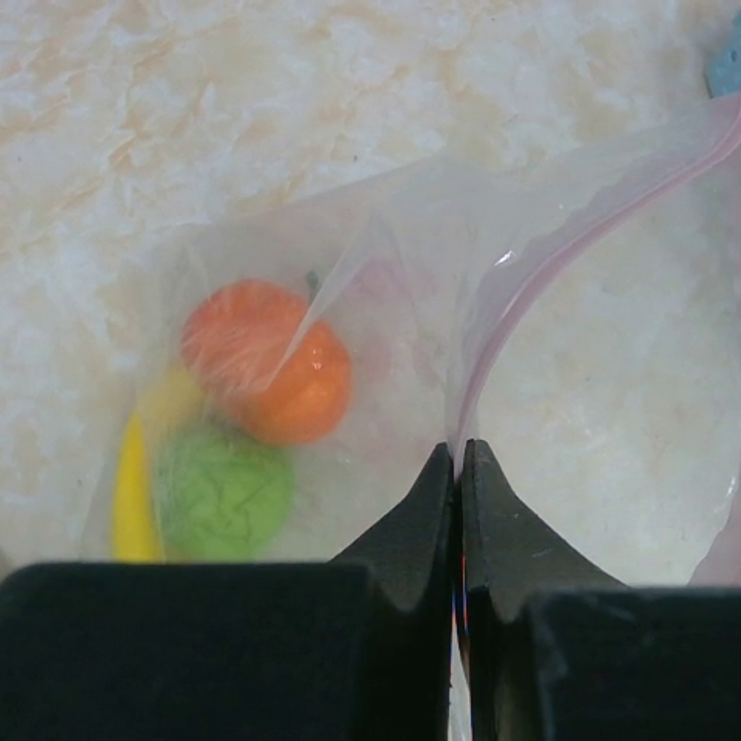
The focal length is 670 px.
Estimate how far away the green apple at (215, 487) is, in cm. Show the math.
Real size ~ 7.6 cm
Opposite edges: (152, 487), (295, 487)
Size in pixels = 295 - 152 = 143 px
Depth = focal length * real size / size in pixels = 670 * 7.6 / 143 = 35.6 cm
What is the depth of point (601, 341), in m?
0.42
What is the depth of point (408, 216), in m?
0.42
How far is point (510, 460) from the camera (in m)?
0.41
